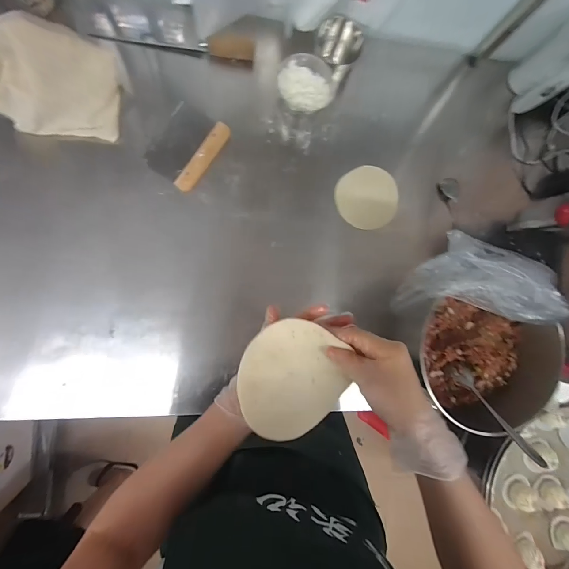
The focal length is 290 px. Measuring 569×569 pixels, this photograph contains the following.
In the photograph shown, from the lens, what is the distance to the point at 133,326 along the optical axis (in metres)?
0.531

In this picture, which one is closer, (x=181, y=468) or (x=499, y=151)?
(x=181, y=468)

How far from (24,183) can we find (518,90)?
1092 mm

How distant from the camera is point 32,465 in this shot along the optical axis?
1.022 metres

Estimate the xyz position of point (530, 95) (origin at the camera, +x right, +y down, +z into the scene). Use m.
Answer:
(0.525, -0.403, 0.610)

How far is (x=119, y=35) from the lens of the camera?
24.05 inches

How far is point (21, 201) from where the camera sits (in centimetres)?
59.1

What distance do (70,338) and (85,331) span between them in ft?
0.099

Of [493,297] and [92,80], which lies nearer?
[493,297]

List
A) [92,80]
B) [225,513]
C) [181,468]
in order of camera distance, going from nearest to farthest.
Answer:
1. [225,513]
2. [181,468]
3. [92,80]

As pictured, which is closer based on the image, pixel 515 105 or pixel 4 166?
pixel 4 166

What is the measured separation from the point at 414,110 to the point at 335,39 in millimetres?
365

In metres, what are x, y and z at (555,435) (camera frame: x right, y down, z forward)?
(0.812, 0.453, 0.858)

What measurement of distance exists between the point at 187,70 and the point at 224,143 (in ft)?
0.814

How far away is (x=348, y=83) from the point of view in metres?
0.773

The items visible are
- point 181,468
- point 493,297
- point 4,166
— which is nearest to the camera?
point 181,468

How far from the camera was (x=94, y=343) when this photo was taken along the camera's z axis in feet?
1.685

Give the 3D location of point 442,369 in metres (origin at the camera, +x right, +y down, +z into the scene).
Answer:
(0.283, 0.153, 0.513)

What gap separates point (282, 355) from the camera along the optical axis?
1.060 feet

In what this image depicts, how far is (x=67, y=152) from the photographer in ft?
1.780

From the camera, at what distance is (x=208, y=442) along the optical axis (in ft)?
1.096

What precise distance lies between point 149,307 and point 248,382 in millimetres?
329

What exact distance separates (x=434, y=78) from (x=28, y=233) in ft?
3.398
